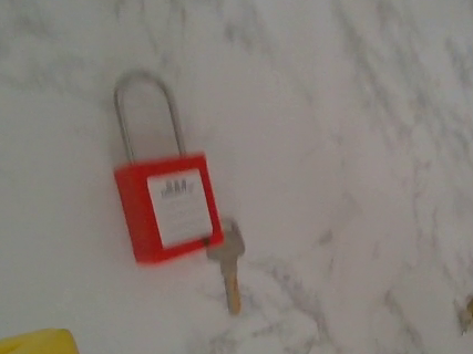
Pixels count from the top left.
The key seen at (232, 249) needs to end up where the red padlock seen at (167, 199) is; how far left/right, up/down and forward/back should it go by the camera's axes?
(a) right by 0.9 in, then down by 1.0 in, then back by 1.8 in
(b) right by 0.9 in, then up by 1.0 in, then back by 1.8 in
(c) left by 0.9 in, then up by 1.0 in, then back by 1.8 in
(d) left by 0.9 in, then down by 1.0 in, then back by 1.8 in
c
In this gripper camera view, is the red padlock narrow enough to fit between fingers that open to 2.9 in?
(a) No
(b) Yes
b
